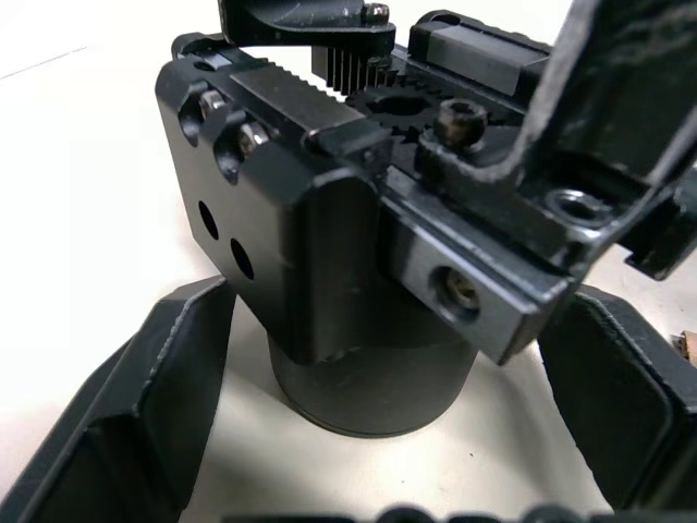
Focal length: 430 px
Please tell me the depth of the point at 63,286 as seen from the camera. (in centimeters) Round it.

12 centimeters.

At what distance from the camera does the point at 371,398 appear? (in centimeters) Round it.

8 centimeters.

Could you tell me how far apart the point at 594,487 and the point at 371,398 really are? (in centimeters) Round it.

5 centimeters.

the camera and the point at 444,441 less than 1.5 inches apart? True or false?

False.

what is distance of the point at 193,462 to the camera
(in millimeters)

72 millimeters.

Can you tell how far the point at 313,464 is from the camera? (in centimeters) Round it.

9 centimeters.

